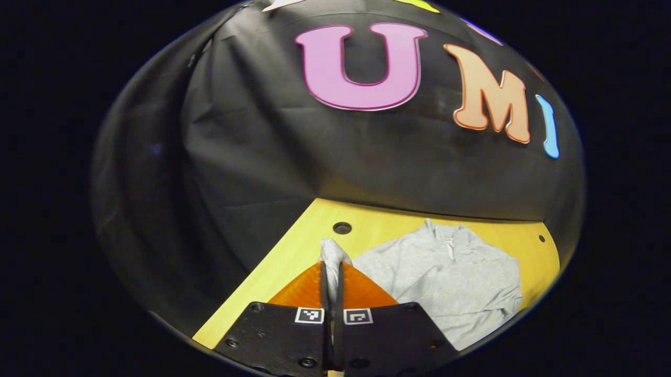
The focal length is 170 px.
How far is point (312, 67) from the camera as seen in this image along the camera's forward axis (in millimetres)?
300

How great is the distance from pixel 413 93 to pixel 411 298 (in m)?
0.468

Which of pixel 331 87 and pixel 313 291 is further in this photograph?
pixel 331 87

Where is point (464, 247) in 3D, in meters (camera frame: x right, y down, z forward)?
(0.330, 0.164, 0.310)

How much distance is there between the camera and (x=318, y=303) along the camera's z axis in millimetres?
75

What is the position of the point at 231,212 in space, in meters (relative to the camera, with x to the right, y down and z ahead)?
(-0.399, 0.091, 0.552)

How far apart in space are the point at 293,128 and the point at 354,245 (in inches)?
14.84

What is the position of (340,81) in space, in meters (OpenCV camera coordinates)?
(0.012, -0.295, 0.316)

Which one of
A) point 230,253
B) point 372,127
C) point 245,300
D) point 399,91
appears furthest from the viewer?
point 230,253

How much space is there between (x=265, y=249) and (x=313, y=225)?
0.378 metres

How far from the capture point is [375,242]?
39.2cm

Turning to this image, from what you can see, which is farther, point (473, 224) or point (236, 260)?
point (236, 260)

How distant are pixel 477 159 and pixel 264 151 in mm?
630

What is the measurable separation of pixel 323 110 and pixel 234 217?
0.540 m

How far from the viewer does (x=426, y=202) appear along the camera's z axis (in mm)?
471

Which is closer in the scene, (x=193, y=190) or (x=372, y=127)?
(x=372, y=127)

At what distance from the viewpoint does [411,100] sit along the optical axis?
0.312 metres

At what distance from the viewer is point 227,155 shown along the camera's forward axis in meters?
0.444

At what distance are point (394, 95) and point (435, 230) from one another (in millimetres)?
399

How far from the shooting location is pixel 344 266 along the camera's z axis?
12.5 cm

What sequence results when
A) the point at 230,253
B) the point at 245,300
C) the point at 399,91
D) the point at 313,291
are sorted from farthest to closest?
the point at 230,253 → the point at 399,91 → the point at 245,300 → the point at 313,291

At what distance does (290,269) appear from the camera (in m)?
0.320

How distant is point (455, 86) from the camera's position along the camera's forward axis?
0.252 meters
